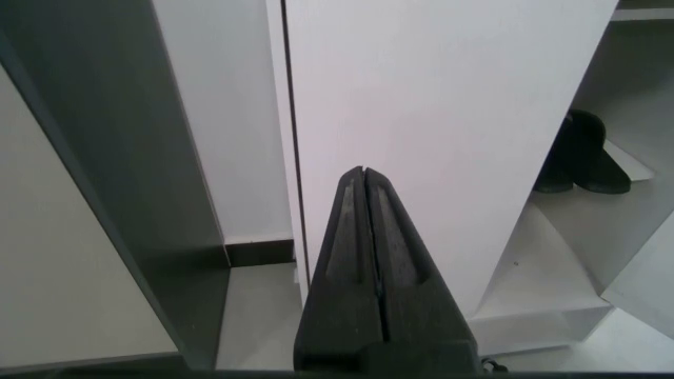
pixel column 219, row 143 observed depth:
60.8 centimeters
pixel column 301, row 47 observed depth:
25.2 centimeters
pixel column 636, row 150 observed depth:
49.7 centimeters
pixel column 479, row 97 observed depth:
29.6 centimeters
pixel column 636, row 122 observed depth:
49.6 centimeters
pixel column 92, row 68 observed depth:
32.2 centimeters
